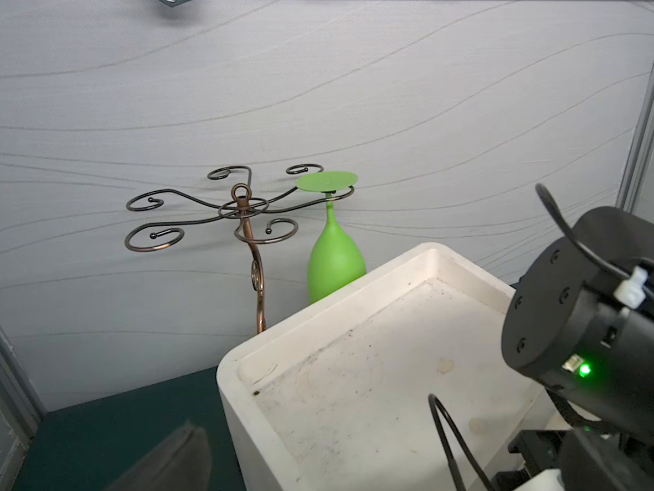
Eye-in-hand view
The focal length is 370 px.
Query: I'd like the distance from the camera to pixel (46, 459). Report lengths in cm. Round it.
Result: 59 cm
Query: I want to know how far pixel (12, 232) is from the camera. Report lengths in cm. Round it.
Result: 55 cm
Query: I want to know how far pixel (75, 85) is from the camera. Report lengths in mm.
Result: 488 mm
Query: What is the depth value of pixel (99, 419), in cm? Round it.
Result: 63 cm
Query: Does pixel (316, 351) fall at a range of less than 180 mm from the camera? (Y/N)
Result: N
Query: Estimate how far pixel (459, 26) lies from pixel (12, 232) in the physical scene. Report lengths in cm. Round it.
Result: 67 cm
